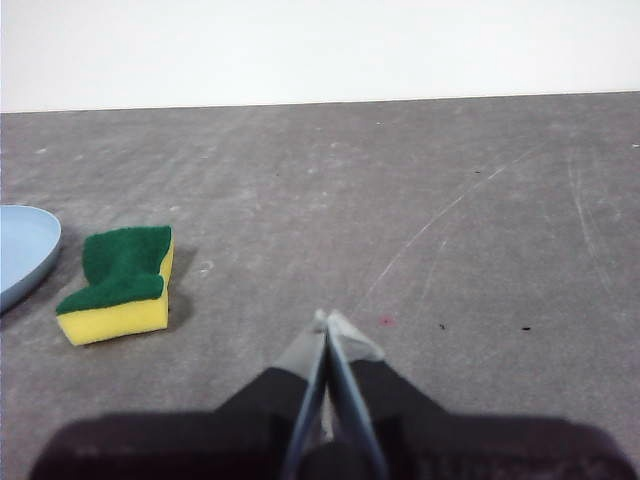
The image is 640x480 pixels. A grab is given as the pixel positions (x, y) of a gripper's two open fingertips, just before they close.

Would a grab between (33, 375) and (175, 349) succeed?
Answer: No

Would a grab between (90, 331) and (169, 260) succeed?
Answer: No

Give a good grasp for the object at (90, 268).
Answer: [[59, 330], [187, 306]]

